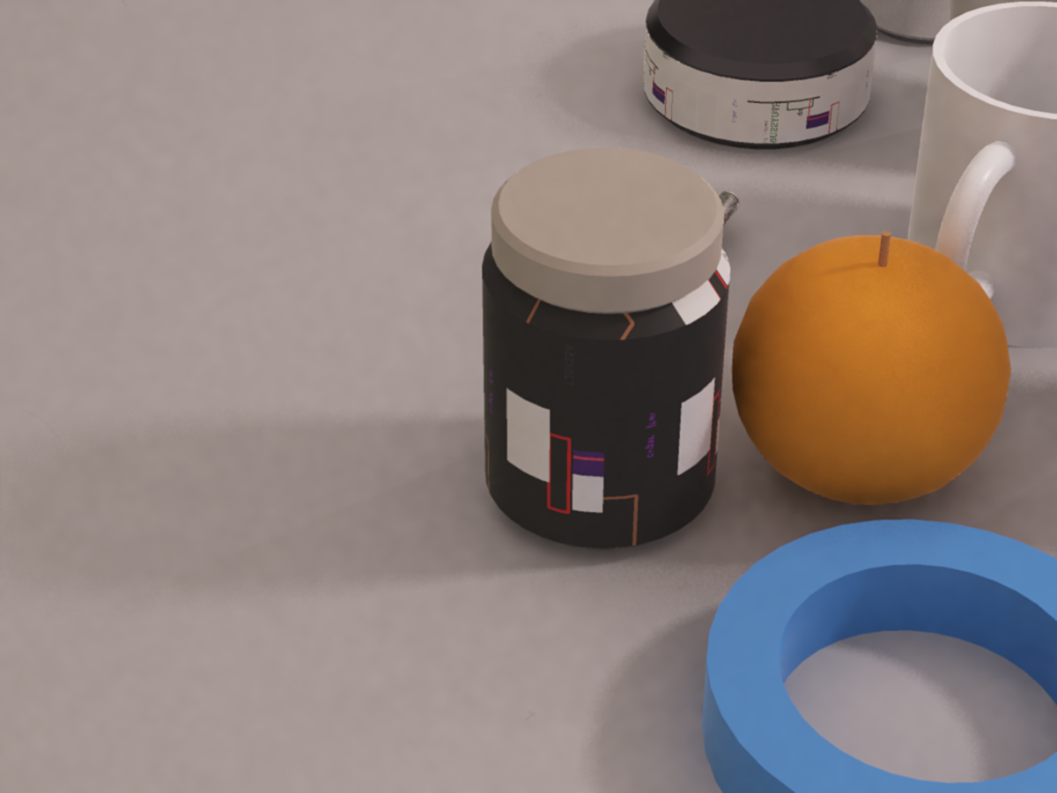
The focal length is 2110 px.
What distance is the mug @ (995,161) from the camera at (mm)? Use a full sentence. In camera coordinates, the mug @ (995,161) has a depth of 621 mm.
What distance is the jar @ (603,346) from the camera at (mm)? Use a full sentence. In camera coordinates, the jar @ (603,346) has a depth of 543 mm.
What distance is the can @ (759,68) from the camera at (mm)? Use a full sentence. In camera coordinates, the can @ (759,68) has a depth of 745 mm.
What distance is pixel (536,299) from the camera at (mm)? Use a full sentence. In camera coordinates, pixel (536,299) has a depth of 548 mm.
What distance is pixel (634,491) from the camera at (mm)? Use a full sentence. In camera coordinates, pixel (634,491) has a depth of 575 mm.
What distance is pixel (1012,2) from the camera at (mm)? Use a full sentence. In camera coordinates, pixel (1012,2) has a depth of 702 mm.
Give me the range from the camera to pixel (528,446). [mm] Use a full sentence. Pixel (528,446) appears at a camera distance of 573 mm.
